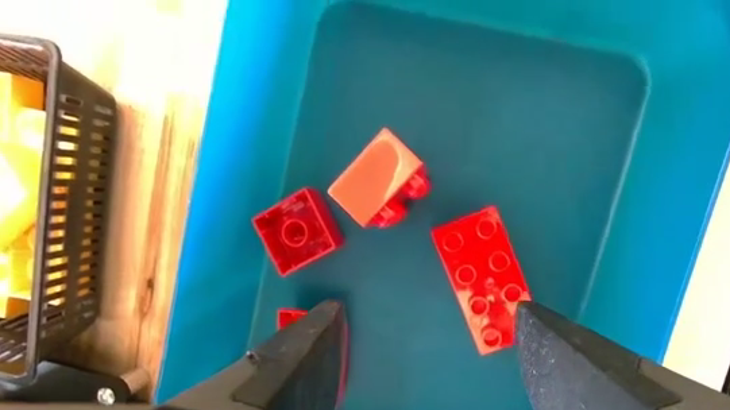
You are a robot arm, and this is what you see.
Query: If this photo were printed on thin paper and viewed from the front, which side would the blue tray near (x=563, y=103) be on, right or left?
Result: right
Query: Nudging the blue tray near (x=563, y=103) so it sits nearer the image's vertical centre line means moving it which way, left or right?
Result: left
